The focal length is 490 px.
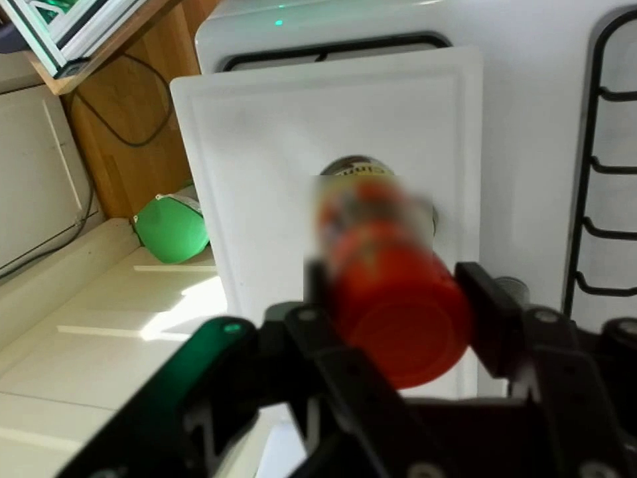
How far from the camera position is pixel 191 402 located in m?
0.092

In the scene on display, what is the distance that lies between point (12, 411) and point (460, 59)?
132.4 cm

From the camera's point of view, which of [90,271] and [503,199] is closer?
[503,199]

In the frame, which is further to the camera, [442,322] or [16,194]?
[16,194]

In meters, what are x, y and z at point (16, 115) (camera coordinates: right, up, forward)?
(-1.007, 0.411, 1.596)

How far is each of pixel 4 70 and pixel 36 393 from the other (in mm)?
1043

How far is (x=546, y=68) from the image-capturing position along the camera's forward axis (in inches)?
15.76

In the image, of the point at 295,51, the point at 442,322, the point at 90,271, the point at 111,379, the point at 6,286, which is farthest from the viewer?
the point at 90,271

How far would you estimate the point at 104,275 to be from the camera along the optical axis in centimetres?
179.7

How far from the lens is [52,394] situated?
1.221 metres

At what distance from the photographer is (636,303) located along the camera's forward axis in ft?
1.563

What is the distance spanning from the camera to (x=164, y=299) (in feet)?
5.010

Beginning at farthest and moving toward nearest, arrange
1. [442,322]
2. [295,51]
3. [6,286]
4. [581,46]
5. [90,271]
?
1. [90,271]
2. [6,286]
3. [295,51]
4. [581,46]
5. [442,322]

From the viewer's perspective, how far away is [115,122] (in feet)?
5.639

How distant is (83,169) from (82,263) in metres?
0.384

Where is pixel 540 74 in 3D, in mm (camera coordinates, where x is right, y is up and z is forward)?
(180, 134, 404)

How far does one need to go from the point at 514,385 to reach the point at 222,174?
1.368 ft

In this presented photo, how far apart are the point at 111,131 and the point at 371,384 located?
1.863 m

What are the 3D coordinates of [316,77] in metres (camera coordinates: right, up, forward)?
(-0.002, 0.138, 0.416)

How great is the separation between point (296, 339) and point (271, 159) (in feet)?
1.217

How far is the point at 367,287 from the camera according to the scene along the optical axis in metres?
0.138

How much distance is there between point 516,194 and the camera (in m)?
0.455

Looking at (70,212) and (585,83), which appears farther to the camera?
(70,212)
